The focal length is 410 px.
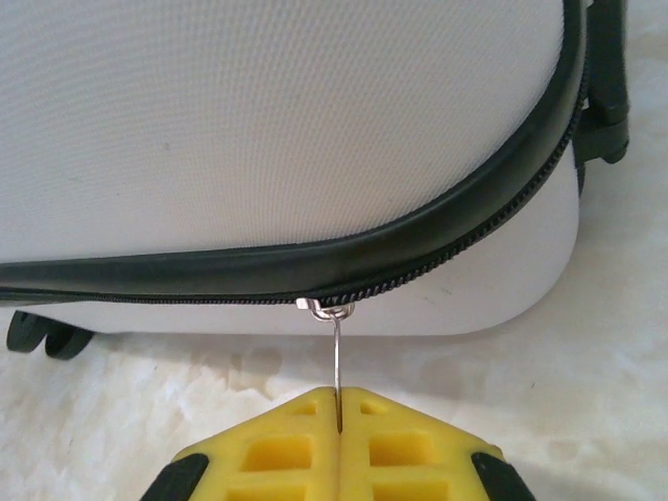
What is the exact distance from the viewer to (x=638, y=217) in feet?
0.549

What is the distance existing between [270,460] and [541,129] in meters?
0.080

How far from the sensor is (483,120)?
7.4 cm

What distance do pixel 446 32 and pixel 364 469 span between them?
0.068 m

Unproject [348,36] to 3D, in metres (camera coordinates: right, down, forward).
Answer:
(0.002, -0.033, 0.061)

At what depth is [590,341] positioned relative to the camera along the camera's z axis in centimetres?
15.3

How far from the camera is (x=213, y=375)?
242 millimetres

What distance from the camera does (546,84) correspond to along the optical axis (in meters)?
0.078

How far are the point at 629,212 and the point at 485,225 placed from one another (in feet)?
0.414

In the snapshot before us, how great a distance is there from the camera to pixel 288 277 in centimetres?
8.9

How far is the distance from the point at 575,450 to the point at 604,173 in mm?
121

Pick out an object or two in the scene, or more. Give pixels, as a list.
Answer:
- slider (333, 308)
- black zipper band (438, 236)

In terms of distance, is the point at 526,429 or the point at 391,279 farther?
the point at 526,429

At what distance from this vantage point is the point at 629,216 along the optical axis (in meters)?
0.169

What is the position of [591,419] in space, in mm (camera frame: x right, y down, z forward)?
(89, 57, 140)

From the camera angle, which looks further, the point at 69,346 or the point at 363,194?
the point at 69,346

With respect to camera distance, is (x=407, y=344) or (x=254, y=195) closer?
(x=254, y=195)

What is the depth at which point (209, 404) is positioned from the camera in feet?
0.762
